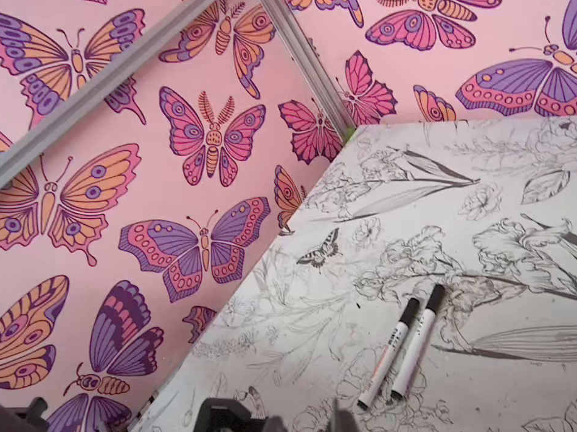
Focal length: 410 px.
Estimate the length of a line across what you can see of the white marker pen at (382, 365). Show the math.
True size ≈ 13.6 cm
Edges: (361, 408), (417, 299)
Apparent size = √((417 - 361)² + (408 - 299)²) = 123 px
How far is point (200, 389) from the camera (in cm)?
62.8
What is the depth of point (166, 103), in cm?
71.5
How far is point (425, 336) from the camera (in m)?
0.476
